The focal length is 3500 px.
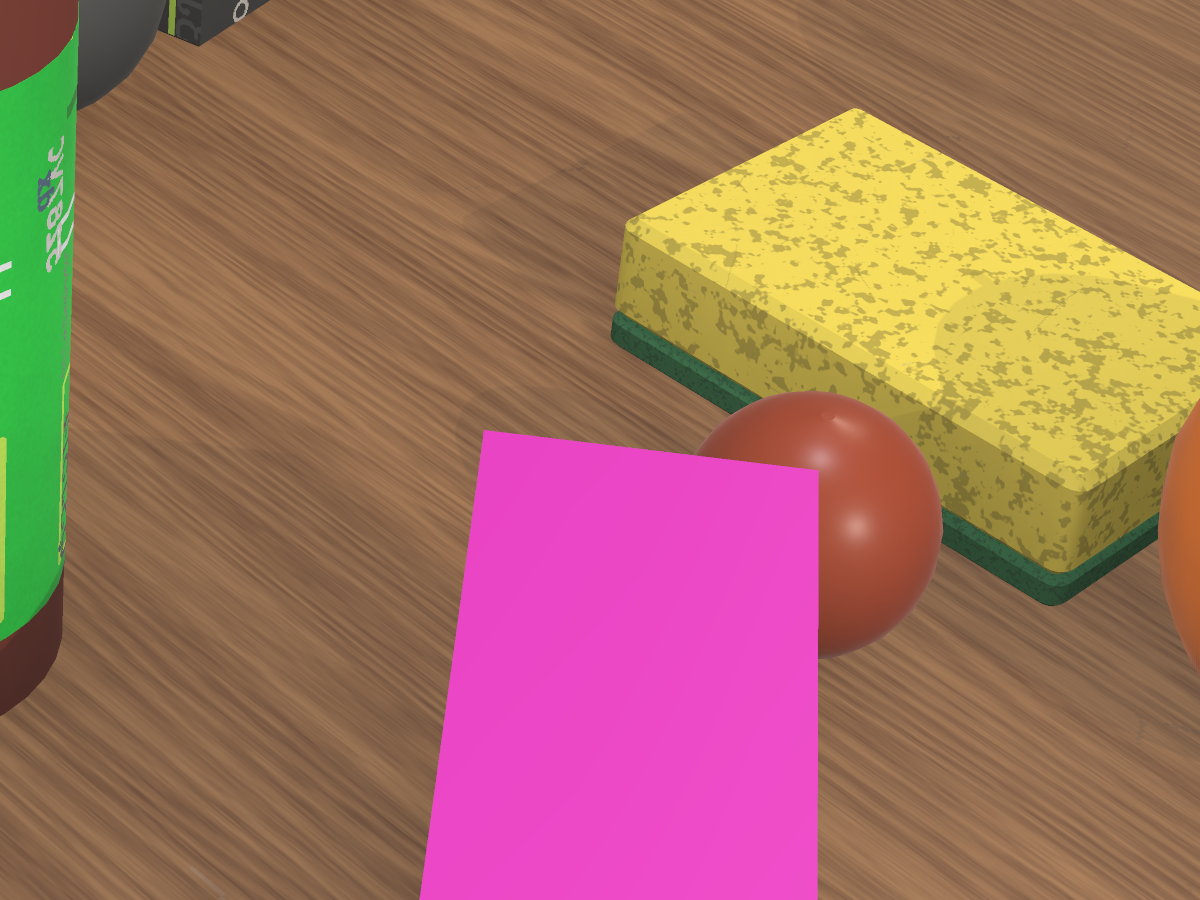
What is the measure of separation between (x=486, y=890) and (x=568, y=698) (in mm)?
38

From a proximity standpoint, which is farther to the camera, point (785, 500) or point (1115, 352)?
point (1115, 352)

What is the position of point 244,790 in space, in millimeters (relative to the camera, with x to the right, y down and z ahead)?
(-53, 51, 526)

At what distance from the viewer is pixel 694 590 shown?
47.0cm

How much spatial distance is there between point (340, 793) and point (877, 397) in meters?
0.123

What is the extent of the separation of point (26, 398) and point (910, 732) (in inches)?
5.91

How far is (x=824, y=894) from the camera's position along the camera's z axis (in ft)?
1.710

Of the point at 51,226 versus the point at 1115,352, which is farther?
the point at 1115,352

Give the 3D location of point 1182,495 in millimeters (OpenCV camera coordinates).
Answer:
(89, 7, 536)

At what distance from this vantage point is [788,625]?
466 millimetres

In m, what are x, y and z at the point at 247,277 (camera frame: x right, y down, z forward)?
(-0.064, -0.031, 0.637)

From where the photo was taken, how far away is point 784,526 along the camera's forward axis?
1.587 ft

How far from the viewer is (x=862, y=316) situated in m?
0.600

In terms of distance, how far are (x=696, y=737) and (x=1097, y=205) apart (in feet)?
0.896

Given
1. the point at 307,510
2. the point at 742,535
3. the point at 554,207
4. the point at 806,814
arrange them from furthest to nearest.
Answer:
the point at 554,207
the point at 307,510
the point at 742,535
the point at 806,814

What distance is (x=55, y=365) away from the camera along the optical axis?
0.508m

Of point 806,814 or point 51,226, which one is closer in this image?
point 806,814

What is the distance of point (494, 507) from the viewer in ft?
1.575

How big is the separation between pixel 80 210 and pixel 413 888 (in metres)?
0.187

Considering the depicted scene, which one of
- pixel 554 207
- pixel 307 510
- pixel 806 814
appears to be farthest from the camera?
pixel 554 207

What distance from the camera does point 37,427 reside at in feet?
1.669

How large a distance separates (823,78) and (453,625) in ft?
0.659

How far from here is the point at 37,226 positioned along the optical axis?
48.7 cm
